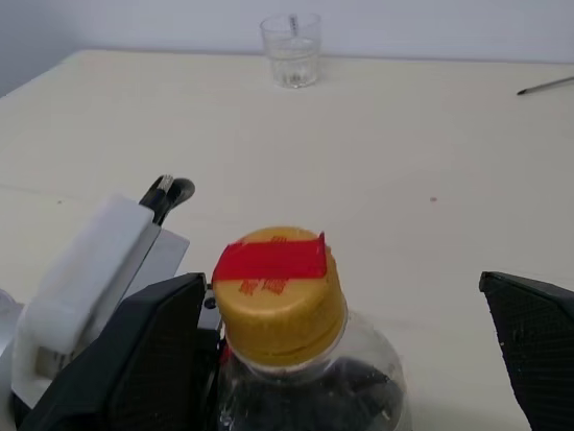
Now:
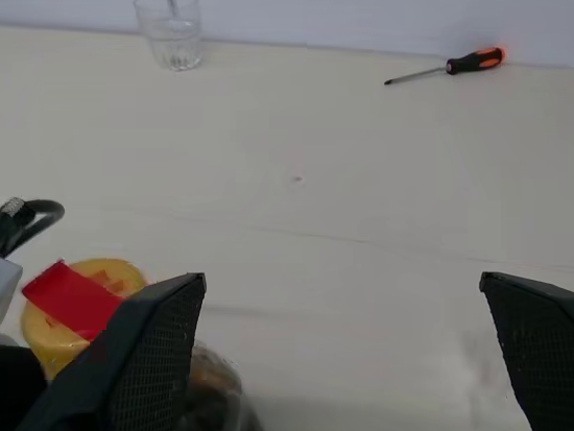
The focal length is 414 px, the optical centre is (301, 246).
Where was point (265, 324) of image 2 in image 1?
[408, 347]
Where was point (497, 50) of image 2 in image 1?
out of view
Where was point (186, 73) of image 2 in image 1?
[305, 90]
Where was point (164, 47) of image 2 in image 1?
[286, 65]
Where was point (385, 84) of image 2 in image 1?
[518, 94]
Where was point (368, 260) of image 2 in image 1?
hidden
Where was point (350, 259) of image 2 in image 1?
hidden
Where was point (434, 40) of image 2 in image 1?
out of view
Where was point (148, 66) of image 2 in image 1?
[269, 84]
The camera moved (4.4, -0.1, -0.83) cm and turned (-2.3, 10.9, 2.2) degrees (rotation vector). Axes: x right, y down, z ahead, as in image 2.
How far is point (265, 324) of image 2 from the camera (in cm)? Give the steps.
Same point in image 1: (408, 347)
Lens distortion: small
Without the rotation = (408, 347) rotated by (2.3, -10.9, -2.2) degrees = (330, 324)
Shift in x = 330 - 265 = 65 px
Pixels from centre = 330 - 301 = 29 px
Depth = (focal length * move right - pixels from centre * move ahead) / shift = (414 * 4.4 - 29 * (-0.83)) / 65 = (1821.6 - (-24.07)) / 65 = 1845.67 / 65 = 28.4 cm
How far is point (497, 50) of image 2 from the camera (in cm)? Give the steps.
Same point in image 1: out of view, so can't triangulate
Depth by eye ≈ 50.8 cm
